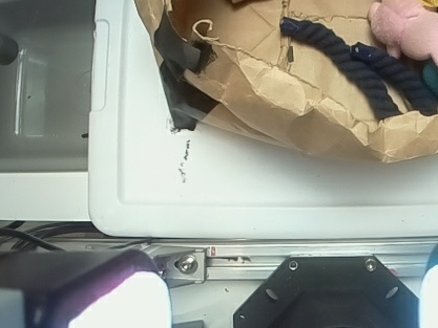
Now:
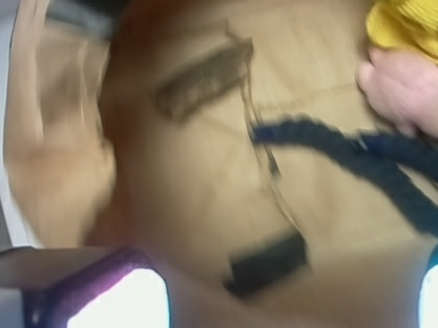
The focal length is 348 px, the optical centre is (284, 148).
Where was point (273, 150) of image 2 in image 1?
[293, 42]
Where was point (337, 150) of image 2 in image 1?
[338, 53]
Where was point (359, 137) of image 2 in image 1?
[356, 46]
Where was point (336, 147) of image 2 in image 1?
[338, 50]
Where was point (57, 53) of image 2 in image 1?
out of view
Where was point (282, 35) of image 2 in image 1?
out of view
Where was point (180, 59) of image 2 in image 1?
out of view
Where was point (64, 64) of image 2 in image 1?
out of view
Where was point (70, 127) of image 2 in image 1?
out of view
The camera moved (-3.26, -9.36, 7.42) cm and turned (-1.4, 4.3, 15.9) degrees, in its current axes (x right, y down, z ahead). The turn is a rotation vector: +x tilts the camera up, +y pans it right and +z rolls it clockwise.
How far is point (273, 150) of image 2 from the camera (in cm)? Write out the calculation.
In image 1: (293, 42)
Lens distortion: small
With the camera's turn undone = (293, 42) rotated by (1.4, -4.3, -15.9) degrees = (236, 38)
Disparity in y = 38 − 150 = -112 px
Pixels from centre = 38 − 148 = -110 px
Depth = (focal length × move down − pixels from centre × move ahead) ÷ disparity = (348 × (-9.36) − (-110) × 7.42) ÷ (-112) = (-3257.28 − (-816.2)) ÷ (-112) = -2441.08 ÷ (-112) = 21.8 cm
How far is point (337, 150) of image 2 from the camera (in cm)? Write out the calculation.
In image 1: (338, 53)
Lens distortion: small
With the camera's turn undone = (338, 53) rotated by (1.4, -4.3, -15.9) degrees = (283, 37)
Disparity in y = 37 − 150 = -113 px
Pixels from centre = 37 − 148 = -111 px
Depth = (focal length × move down − pixels from centre × move ahead) ÷ disparity = (348 × (-9.36) − (-111) × 7.42) ÷ (-113) = (-3257.28 − (-823.62)) ÷ (-113) = -2433.66 ÷ (-113) = 21.5 cm
